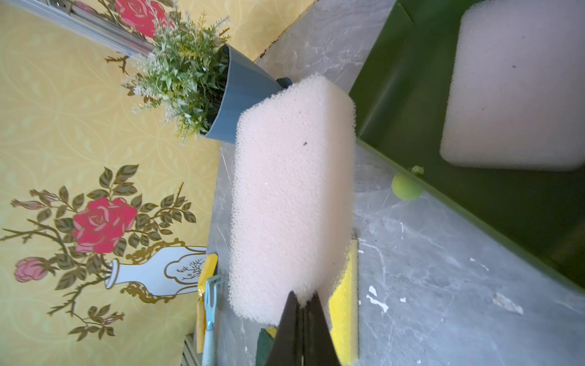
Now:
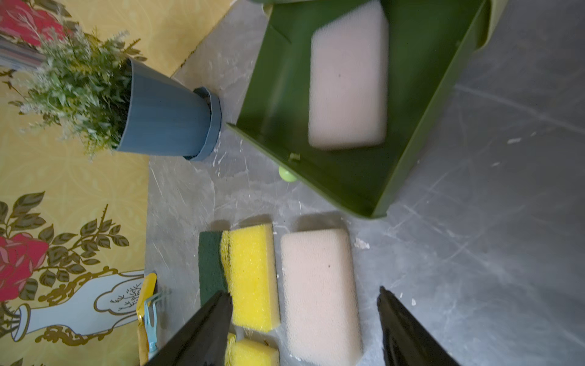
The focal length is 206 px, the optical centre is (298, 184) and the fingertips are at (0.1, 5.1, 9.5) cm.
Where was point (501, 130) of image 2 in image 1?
out of view
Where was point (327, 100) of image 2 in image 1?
[481, 101]
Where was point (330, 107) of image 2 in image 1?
[486, 111]
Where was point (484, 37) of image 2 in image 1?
out of view
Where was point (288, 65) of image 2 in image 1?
[407, 54]
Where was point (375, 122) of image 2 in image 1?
[570, 140]
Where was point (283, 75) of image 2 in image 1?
[396, 67]
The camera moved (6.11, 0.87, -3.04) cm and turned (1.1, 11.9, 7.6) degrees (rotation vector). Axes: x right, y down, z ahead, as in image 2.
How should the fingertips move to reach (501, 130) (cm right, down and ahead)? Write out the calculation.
In image 1: out of view, so can't triangulate
Depth by eye: about 14.3 cm
Right of the camera: about 14.2 cm
Down from the camera: about -3.5 cm
From the fingertips = (right, down, depth) - fingertips = (14.2, -3.5, 14.3) - (0.1, 5.1, 9.5) = (14.1, -8.6, 4.8) cm
Between the fingers? no
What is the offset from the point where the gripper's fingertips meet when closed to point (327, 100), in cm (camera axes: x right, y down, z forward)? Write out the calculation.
In image 1: (481, 101)
Lens distortion: small
With the camera's turn undone = (481, 101) rotated by (-1.1, -11.9, -7.6) degrees = (405, 99)
Shift in x = 405 - 327 = 78 px
Pixels from centre = 405 - 298 = 107 px
Depth = (focal length * move right - pixels from centre * move ahead) / shift = (206 * 6.11 - 107 * (-3.04)) / 78 = (1258.66 - (-325.28)) / 78 = 1583.94 / 78 = 20.3 cm
Right of the camera: about 2.8 cm
Down from the camera: about -7.7 cm
From the fingertips = (right, down, depth) - fingertips = (2.8, -7.7, 20.3) - (0.1, 5.1, 9.5) = (2.7, -12.8, 10.8) cm
Between the fingers? no
